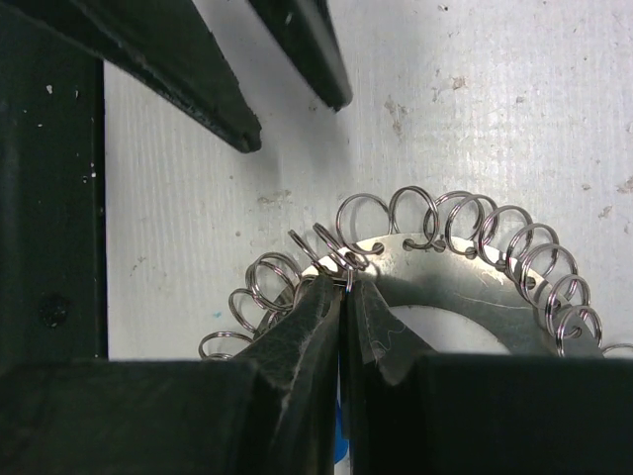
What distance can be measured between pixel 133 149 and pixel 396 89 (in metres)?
0.12

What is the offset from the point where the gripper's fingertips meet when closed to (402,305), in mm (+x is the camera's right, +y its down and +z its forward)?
(23, 8, 12)

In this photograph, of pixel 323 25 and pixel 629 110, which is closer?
pixel 323 25

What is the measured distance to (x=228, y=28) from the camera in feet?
0.59

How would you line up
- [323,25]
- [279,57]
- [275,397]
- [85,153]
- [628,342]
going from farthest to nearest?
[85,153] > [279,57] > [628,342] > [323,25] > [275,397]

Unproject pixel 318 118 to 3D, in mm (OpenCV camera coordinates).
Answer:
(1, -47, 171)

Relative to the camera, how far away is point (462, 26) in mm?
158

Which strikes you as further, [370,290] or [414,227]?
[414,227]

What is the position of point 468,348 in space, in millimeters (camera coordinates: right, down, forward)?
(56, 41, 155)

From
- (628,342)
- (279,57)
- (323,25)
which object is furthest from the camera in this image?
(279,57)

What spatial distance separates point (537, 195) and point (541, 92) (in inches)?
1.49

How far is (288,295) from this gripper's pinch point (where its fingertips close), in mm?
32

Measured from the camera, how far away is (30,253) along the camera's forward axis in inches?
7.99

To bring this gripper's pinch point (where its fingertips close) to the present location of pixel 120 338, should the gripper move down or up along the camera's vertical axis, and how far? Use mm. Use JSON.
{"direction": "down", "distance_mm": 26}

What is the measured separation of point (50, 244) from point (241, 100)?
0.13 metres

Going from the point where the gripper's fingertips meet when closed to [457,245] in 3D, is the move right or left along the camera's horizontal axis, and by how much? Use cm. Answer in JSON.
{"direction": "right", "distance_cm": 4.3}

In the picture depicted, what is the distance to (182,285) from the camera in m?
0.18

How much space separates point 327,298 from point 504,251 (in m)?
0.07

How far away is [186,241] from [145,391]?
156 millimetres

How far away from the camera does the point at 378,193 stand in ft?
0.54

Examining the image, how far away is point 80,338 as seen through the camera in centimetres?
19.7

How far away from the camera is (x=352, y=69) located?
16.8cm

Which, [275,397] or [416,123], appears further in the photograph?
[416,123]

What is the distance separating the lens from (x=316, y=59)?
0.10 m

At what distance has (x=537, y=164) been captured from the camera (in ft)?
0.49

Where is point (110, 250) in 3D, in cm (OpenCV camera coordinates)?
(-8.9, 0.6, 19.3)

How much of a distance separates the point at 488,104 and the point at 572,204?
48mm
